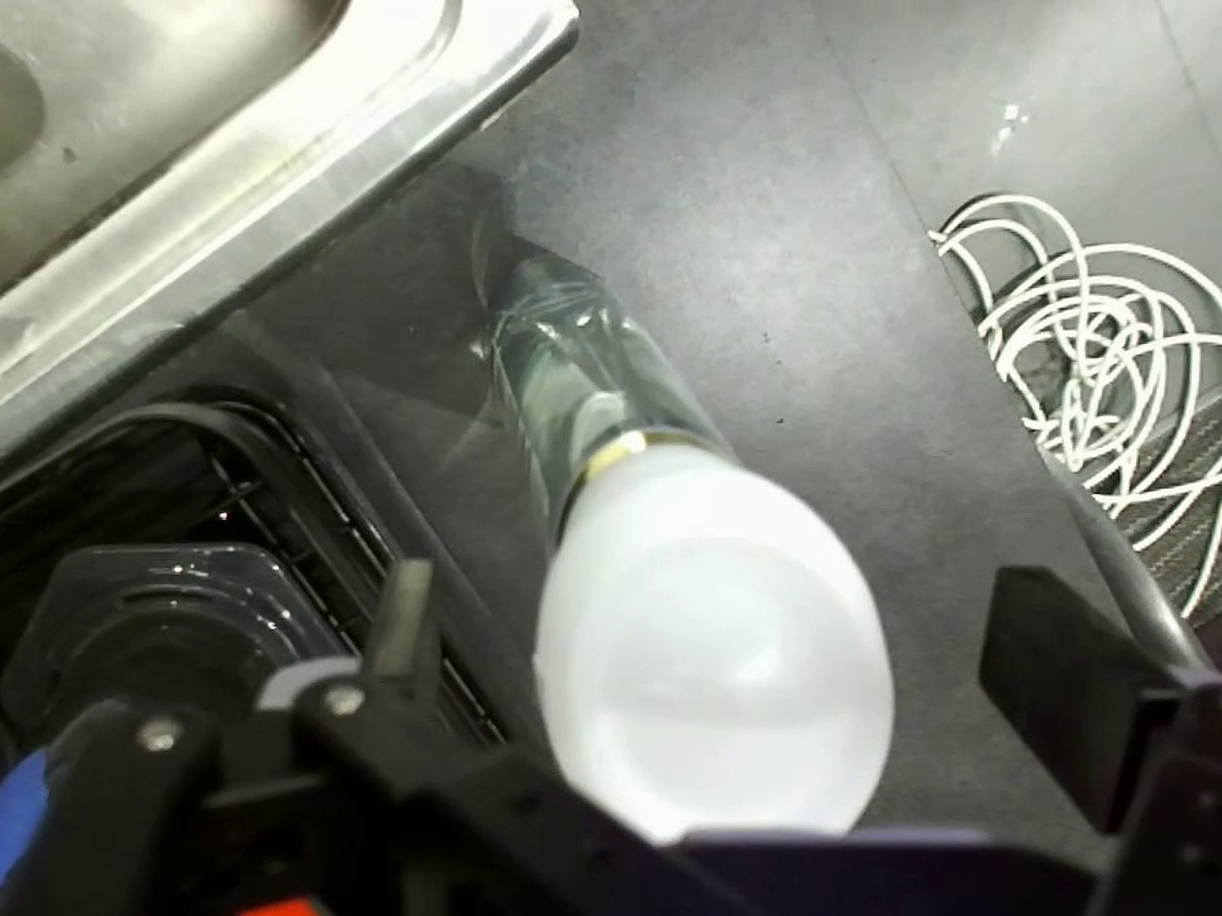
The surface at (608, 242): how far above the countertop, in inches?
Relative to the countertop, the height of the surface at (608, 242) is 0.0 in.
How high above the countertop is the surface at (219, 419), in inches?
Relative to the countertop, the height of the surface at (219, 419) is 1.8 in.
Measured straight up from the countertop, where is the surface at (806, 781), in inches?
Measured up from the countertop, the surface at (806, 781) is at 8.7 in.
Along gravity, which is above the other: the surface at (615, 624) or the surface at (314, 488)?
Of the surface at (615, 624) and the surface at (314, 488), the surface at (615, 624) is higher.
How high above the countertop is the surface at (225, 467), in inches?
The surface at (225, 467) is 1.8 in above the countertop.
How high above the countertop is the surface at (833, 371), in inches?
Measured up from the countertop, the surface at (833, 371) is at 0.0 in.
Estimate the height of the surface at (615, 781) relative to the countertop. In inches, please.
The surface at (615, 781) is 8.7 in above the countertop.
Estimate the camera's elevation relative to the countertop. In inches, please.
The camera is 13.1 in above the countertop.
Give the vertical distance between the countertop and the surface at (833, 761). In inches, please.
Measured up from the countertop, the surface at (833, 761) is at 8.7 in.
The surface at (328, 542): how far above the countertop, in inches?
Measured up from the countertop, the surface at (328, 542) is at 1.8 in.
